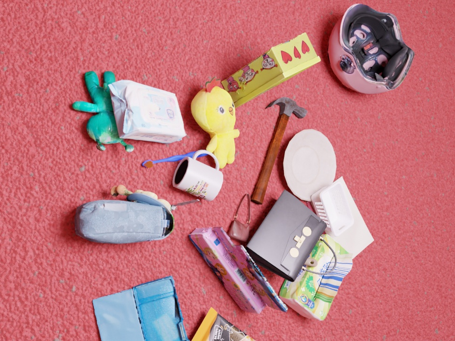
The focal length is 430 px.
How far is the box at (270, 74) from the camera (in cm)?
102.2
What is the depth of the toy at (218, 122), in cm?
101.7
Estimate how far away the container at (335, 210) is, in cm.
113.9
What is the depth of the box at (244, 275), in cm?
94.6
